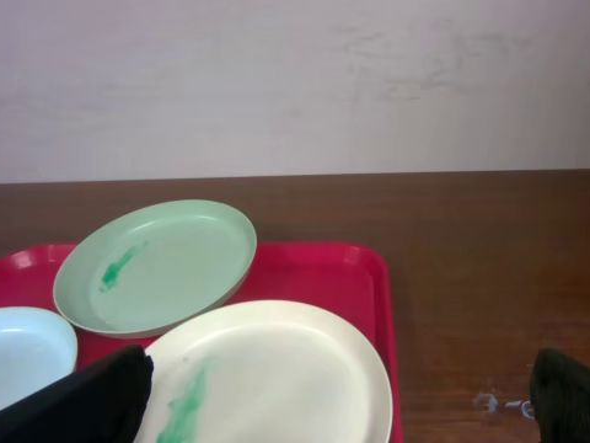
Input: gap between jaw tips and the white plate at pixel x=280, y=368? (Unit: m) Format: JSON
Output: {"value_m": 0.216}
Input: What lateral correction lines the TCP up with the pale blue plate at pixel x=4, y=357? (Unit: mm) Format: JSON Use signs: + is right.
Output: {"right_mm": -269}
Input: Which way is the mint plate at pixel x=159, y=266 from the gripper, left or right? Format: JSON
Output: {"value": "left"}
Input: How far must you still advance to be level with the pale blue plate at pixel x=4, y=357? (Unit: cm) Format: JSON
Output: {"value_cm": 16.9}
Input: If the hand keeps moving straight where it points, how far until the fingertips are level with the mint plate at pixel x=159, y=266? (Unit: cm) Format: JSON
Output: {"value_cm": 27.6}
